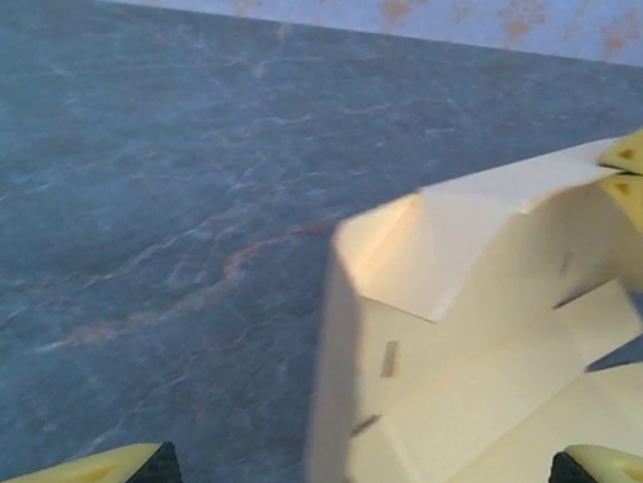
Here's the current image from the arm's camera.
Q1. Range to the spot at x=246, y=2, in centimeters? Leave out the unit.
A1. 51.1

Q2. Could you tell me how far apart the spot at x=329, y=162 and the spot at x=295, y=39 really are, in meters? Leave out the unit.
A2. 0.163

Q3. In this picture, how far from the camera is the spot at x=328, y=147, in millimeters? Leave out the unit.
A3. 413

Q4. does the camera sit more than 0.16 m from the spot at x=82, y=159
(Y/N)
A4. Y.

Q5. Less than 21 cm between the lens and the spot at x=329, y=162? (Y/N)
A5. N.

